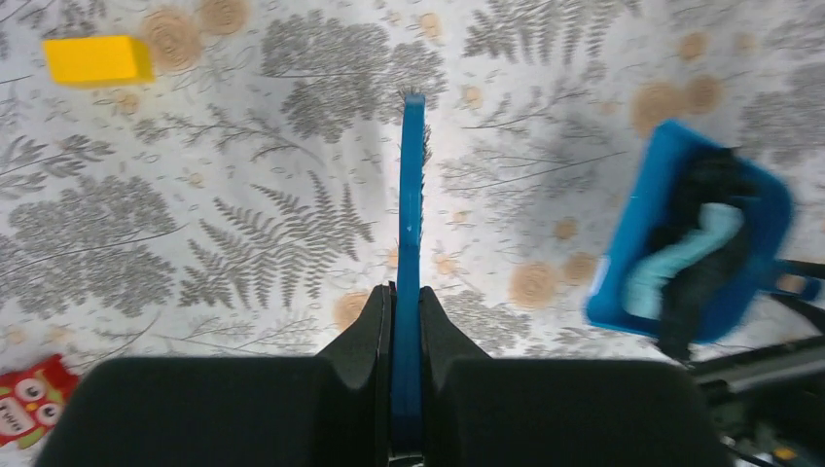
Suppose someone pokes the yellow cube at (97, 60) so it slides right in the picture; does it go toward the centre or away from the centre of the frame?

Toward the centre.

If the photo is revealed on screen with a downward wipe, which of the red robot toy or the yellow cube at (97, 60) shows up first?

The yellow cube.

